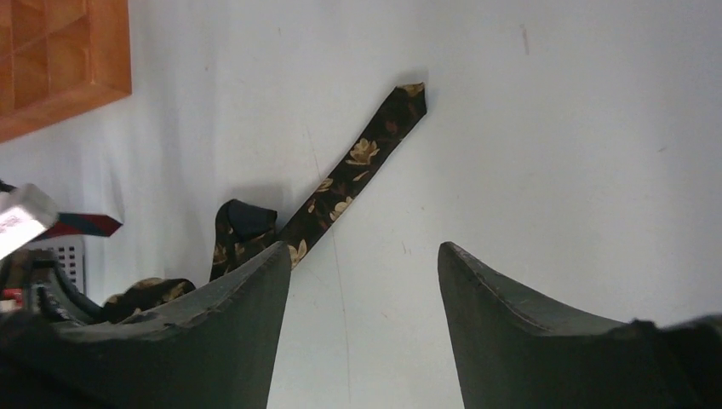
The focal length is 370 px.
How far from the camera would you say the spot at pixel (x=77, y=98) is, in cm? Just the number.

46.2

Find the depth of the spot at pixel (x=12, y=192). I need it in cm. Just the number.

23.0

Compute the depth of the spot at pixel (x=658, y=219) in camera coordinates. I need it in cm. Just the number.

24.8

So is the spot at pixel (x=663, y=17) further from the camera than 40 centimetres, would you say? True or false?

False

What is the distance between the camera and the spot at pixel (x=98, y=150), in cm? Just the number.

49.6

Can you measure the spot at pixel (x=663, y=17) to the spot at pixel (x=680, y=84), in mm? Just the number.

49

